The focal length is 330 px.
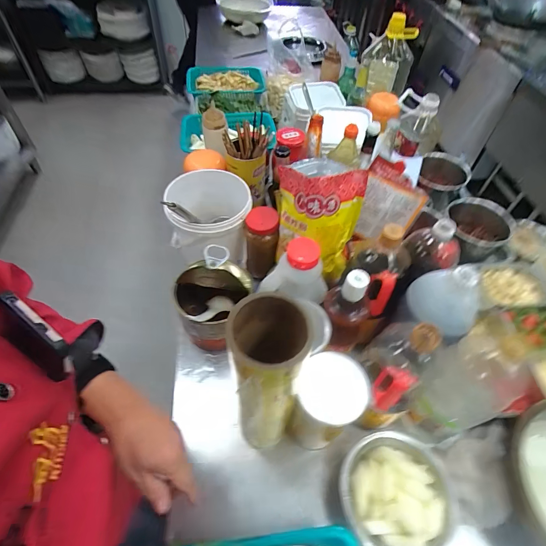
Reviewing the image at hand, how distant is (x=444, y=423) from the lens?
539 mm

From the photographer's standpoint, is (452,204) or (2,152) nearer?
(452,204)

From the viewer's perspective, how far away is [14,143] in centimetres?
207.3

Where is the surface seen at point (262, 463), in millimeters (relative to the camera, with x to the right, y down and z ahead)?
(-19, 333, 580)

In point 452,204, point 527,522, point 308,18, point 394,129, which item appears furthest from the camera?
point 308,18

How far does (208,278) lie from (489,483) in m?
0.594

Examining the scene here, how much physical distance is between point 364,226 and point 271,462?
522 mm

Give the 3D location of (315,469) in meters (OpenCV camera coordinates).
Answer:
(0.075, 0.345, 0.579)

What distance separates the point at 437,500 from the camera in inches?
20.22

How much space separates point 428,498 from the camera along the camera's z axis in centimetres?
51.3

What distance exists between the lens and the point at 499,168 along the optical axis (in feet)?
7.263

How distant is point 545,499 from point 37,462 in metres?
0.717

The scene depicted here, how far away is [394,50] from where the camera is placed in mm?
1126

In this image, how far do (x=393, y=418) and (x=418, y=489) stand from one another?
0.108m

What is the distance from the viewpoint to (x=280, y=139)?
95.8 cm

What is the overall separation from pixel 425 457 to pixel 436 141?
90.3cm

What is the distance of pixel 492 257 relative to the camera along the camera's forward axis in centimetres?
86.5

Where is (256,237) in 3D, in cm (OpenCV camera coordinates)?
(-3.5, -7.6, 70.6)

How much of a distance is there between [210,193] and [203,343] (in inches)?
15.88

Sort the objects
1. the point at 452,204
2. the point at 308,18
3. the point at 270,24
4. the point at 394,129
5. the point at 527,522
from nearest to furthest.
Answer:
the point at 527,522, the point at 394,129, the point at 452,204, the point at 270,24, the point at 308,18

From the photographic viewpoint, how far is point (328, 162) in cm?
68.1

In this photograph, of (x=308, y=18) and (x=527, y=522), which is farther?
(x=308, y=18)

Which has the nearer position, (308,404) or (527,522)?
(308,404)
